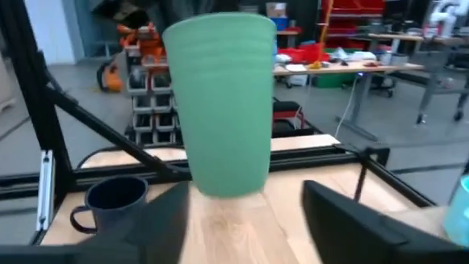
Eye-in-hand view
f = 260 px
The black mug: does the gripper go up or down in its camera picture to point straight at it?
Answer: down
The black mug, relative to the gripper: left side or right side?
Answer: left
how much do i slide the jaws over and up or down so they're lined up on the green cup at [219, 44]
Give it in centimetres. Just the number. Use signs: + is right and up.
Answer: -1.1, 5.8
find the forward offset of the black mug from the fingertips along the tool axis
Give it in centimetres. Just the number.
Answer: 30.4
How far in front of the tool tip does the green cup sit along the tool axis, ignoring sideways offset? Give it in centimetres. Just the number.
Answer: 7.8
